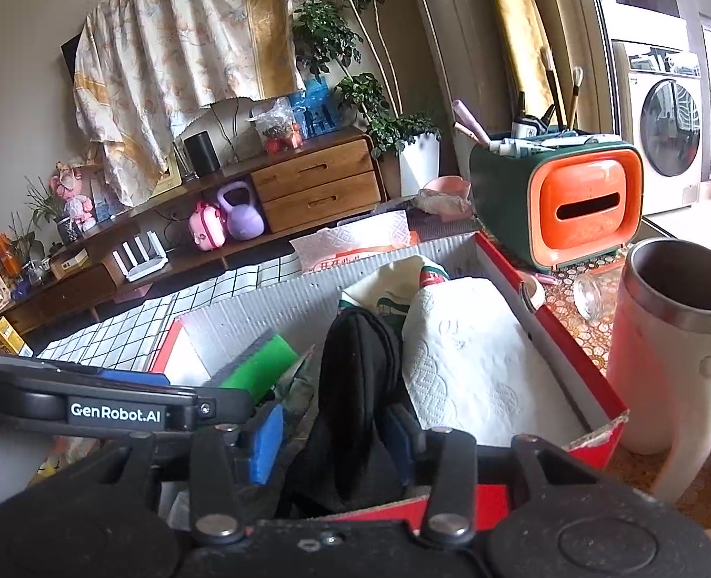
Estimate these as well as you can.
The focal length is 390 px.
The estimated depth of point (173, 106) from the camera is 1.50 m.
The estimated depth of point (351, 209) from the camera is 1.68 m.
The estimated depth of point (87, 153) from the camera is 1.55 m.
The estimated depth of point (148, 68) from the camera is 1.40 m.
